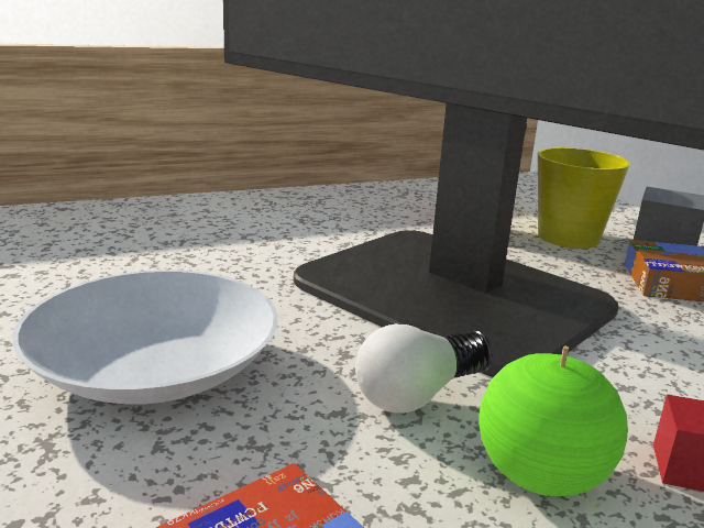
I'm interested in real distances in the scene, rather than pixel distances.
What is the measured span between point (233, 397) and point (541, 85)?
27.9cm

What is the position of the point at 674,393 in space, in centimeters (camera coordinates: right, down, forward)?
(20.3, 8.1, 42.8)

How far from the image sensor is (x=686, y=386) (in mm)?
436

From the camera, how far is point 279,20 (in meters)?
0.592

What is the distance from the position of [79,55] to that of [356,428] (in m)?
0.546

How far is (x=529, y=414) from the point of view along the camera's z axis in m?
0.308

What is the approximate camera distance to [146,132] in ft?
2.539

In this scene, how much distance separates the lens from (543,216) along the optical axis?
66.9 centimetres

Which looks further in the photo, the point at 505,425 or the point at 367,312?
the point at 367,312

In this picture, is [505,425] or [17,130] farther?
[17,130]

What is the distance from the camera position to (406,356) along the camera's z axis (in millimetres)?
367

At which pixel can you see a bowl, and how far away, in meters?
(145,334), 0.454 meters

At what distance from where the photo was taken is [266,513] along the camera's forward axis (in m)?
0.272

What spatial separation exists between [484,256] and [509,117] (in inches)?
4.23

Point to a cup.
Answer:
(576,195)

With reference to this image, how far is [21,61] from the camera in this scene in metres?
0.700

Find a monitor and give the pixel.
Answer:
[485, 95]

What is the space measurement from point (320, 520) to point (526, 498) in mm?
117

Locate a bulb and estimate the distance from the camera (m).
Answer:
(416, 364), 0.367 m

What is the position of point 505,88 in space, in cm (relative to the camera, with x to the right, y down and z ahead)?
(10.5, -12.0, 46.3)

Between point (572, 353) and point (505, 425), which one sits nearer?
point (505, 425)
